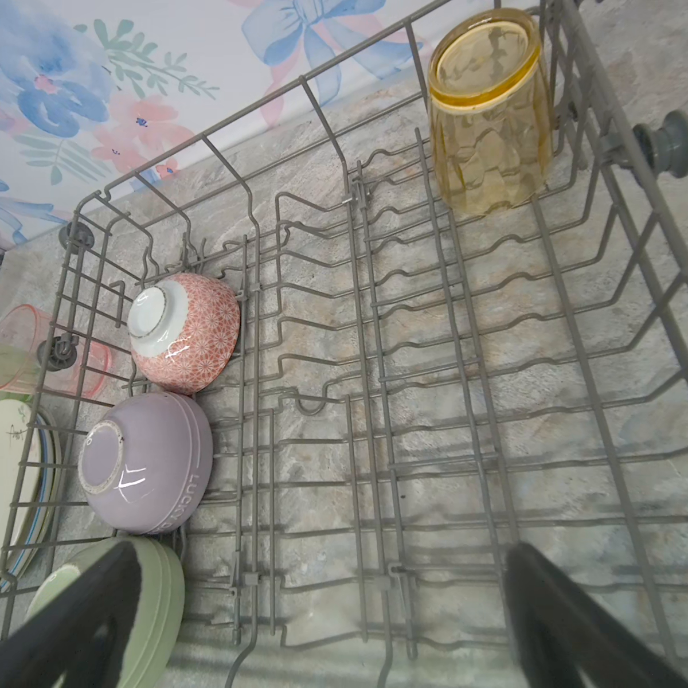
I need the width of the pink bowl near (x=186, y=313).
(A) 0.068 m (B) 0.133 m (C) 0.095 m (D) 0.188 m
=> C
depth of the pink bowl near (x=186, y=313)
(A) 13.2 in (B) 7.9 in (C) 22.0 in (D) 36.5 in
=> A
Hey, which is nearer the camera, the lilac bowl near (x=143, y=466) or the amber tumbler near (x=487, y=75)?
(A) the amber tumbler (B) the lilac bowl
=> A
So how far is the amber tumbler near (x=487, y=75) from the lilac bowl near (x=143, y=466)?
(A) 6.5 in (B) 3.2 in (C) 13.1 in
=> C
